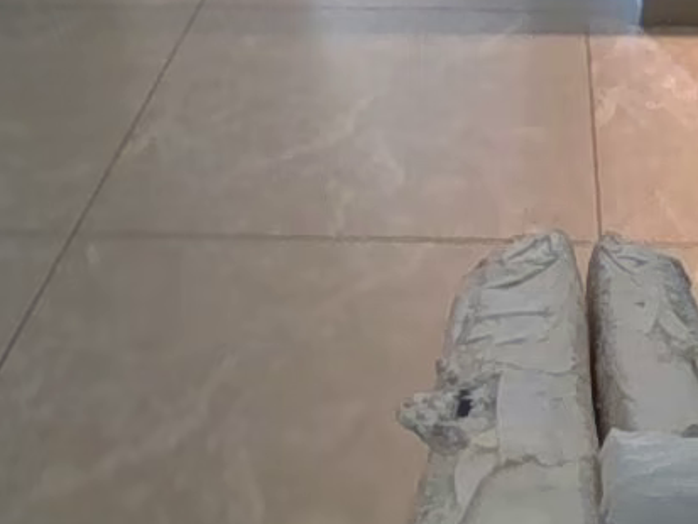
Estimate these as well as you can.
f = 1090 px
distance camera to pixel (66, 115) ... 63 in
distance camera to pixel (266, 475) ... 40 in
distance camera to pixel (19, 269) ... 52 in
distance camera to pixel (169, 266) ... 51 in
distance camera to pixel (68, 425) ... 43 in
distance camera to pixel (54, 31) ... 72 in
